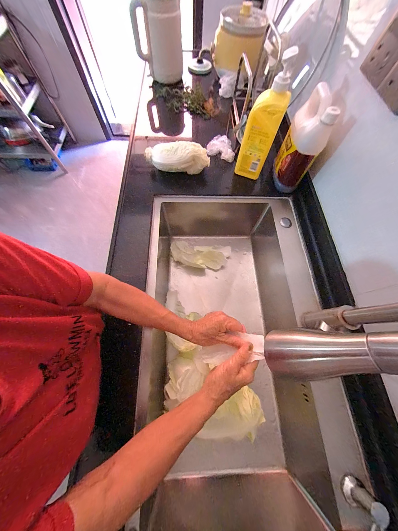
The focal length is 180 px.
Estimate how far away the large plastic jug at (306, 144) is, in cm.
51.3
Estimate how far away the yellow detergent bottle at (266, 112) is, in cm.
49.3
